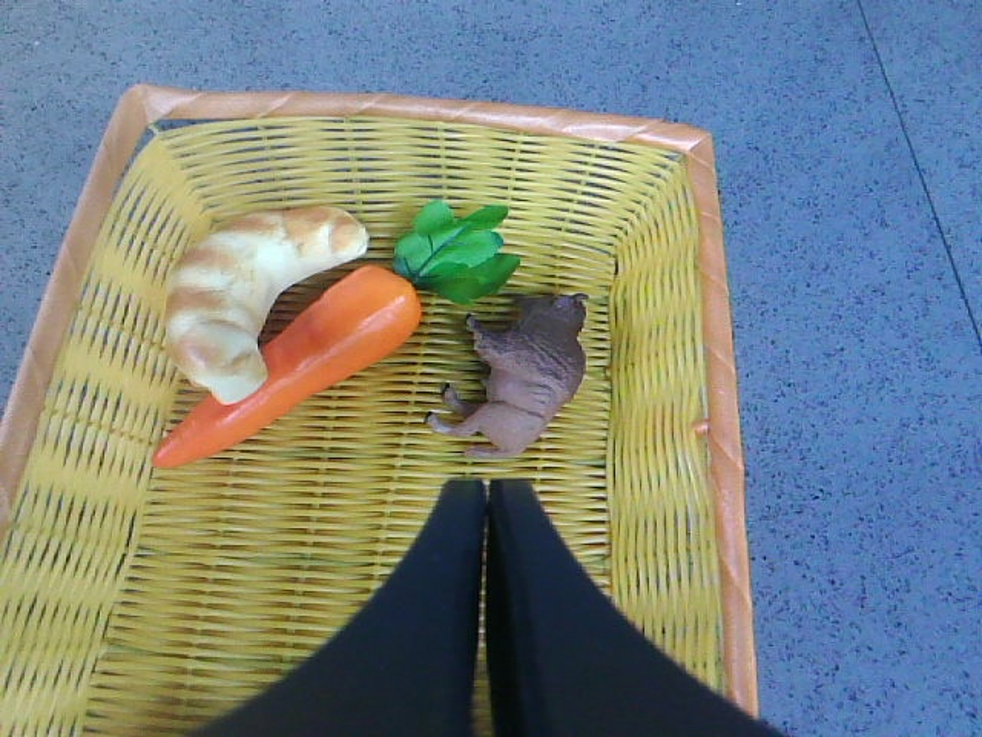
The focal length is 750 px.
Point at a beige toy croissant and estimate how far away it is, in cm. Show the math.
Pixel: (230, 277)
Edges: (183, 371), (310, 207)
Size in pixels = √((310 - 183)² + (371 - 207)²) = 207 px
Real size ≈ 10.0 cm
Depth = focal length · real size / size in pixels = 750 · 10.0 / 207 = 36.2 cm
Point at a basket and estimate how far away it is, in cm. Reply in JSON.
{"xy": [164, 591], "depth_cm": 33.5}
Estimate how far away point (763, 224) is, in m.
0.43
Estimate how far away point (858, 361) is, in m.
0.40
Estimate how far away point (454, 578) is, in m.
0.08
